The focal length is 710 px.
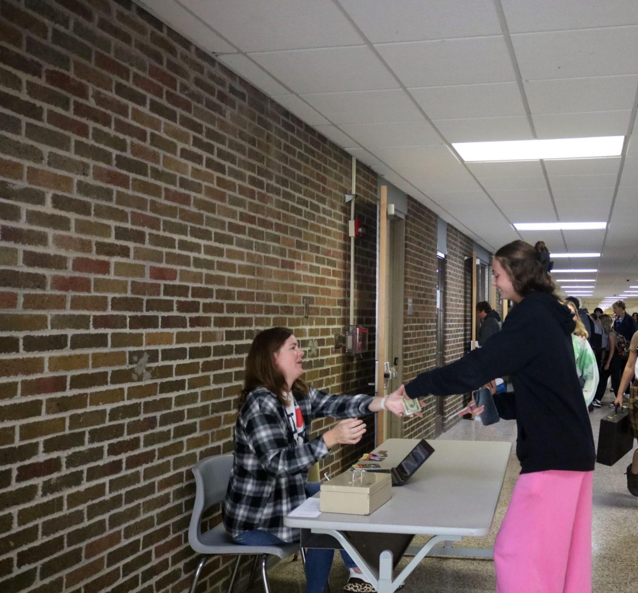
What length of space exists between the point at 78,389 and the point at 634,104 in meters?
3.40

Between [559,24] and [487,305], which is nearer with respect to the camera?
[559,24]

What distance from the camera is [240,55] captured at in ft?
11.4

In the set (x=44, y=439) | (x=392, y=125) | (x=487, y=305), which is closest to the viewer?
(x=44, y=439)

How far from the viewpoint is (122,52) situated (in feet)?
9.23

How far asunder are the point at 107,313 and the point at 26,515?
2.53 feet

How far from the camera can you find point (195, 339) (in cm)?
333

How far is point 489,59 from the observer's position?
341cm

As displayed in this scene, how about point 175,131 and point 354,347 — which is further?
point 354,347

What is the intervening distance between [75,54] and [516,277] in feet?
5.92

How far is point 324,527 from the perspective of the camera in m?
2.35

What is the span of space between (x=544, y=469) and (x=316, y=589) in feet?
3.64

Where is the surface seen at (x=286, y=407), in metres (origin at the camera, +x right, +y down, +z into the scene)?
(-0.14, 0.48, 3.06)

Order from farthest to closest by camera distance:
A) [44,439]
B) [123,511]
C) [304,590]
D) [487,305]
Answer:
[487,305]
[304,590]
[123,511]
[44,439]

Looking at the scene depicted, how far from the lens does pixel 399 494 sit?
8.93 ft

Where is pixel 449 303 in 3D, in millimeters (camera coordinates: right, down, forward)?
(1767, 90, 9641)

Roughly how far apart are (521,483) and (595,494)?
3734 millimetres

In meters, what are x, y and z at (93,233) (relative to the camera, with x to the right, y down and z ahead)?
(-0.84, -0.23, 2.63)

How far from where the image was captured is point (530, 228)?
9430mm

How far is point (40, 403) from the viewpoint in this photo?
2369 millimetres

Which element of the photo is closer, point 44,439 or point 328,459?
point 44,439

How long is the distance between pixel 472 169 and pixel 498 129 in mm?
1266

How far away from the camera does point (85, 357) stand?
8.48 feet
